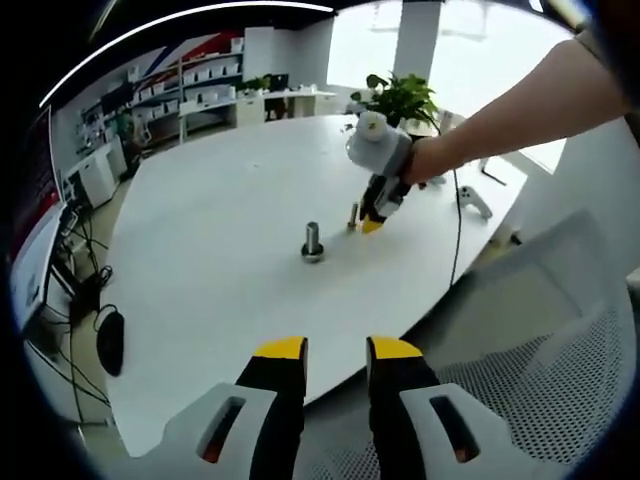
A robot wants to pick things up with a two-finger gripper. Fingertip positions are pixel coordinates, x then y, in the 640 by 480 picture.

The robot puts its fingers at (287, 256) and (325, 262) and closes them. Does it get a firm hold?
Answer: No

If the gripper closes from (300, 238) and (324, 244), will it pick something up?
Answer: Yes

